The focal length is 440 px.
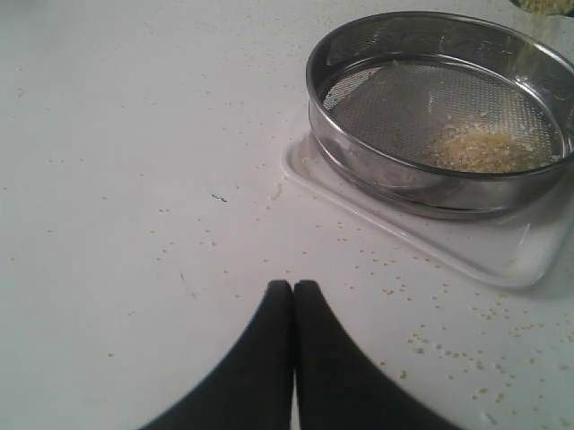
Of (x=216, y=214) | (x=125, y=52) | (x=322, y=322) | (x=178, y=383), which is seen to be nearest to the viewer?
(x=322, y=322)

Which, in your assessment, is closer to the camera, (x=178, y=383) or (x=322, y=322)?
(x=322, y=322)

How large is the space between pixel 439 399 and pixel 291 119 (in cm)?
24.8

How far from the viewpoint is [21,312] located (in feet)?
0.838

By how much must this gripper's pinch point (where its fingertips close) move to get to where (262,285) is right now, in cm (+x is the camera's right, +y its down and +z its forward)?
(-1.6, 2.2, 14.6)

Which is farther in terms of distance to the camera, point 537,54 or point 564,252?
point 537,54

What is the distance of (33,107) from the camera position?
1.343 ft

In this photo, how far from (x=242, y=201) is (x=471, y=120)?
197 mm

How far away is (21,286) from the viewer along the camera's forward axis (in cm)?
26.8

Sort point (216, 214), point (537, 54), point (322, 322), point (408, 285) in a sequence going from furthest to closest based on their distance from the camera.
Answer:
point (537, 54)
point (216, 214)
point (408, 285)
point (322, 322)

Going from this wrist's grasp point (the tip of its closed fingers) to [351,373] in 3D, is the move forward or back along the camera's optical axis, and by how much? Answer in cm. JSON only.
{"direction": "back", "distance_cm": 4.6}

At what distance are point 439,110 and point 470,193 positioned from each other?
129mm

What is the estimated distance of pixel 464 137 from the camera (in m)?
0.347

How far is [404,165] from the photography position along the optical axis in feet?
0.866

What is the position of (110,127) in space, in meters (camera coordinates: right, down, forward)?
(-0.151, -0.059, 0.384)

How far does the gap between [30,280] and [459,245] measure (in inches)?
10.56

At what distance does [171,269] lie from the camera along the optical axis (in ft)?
0.903

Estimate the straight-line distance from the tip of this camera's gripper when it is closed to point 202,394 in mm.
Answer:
54

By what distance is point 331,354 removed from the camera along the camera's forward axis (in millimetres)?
80

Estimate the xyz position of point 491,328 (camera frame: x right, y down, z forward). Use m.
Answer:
(0.113, 0.073, 0.244)

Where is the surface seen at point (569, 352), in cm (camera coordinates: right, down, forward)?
(14.9, 8.3, 23.3)

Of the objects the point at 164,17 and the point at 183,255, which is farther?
the point at 164,17

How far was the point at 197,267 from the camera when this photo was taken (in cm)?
27.6

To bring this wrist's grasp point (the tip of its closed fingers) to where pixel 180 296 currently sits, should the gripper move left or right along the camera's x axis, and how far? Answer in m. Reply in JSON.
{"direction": "left", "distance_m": 0.063}

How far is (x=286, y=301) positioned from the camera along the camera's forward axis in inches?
3.98

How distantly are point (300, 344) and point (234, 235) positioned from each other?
0.212 m

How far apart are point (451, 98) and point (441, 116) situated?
2.8 cm
